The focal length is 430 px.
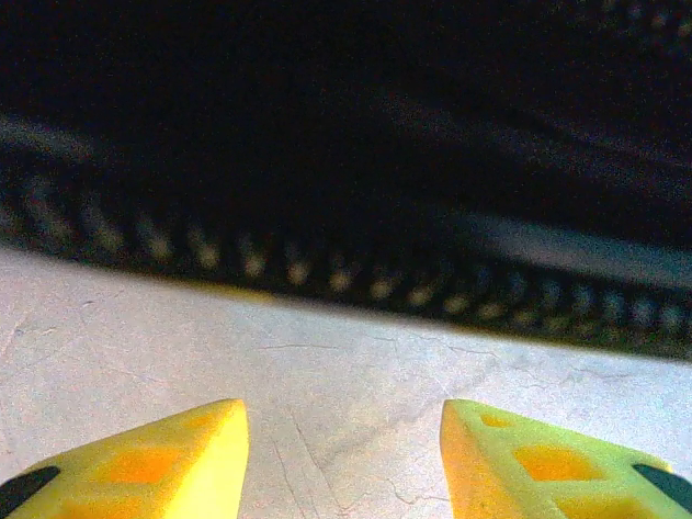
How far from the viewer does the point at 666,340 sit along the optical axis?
0.511 ft

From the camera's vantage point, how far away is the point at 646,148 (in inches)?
6.66

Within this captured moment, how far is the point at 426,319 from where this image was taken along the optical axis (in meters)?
0.141

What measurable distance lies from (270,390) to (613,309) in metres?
0.121

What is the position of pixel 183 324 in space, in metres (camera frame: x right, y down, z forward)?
(-0.047, 0.019, 0.125)

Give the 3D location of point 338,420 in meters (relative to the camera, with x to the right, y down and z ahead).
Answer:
(-0.002, 0.048, 0.129)

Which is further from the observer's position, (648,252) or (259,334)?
(648,252)

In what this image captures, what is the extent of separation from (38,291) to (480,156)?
0.146 m

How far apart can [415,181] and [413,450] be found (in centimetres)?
8.7

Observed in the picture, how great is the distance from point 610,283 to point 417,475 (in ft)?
0.314

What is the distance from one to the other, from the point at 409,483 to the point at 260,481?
4.5cm

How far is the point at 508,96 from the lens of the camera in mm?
160

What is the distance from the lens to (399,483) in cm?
12.9

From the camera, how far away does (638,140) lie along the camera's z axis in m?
0.169

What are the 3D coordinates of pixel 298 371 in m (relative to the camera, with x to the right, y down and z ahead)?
(-0.014, 0.034, 0.129)

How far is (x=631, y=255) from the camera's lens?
158 millimetres

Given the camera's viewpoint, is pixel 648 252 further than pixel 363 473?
Yes

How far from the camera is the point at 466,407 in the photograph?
0.275 feet

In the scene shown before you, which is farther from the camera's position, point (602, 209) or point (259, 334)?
point (602, 209)

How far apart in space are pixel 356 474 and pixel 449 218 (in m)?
0.086

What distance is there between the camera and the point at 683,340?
157 millimetres

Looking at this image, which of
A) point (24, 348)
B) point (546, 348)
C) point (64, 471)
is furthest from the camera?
point (546, 348)

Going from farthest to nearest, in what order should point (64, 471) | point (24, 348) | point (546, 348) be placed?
point (546, 348)
point (24, 348)
point (64, 471)
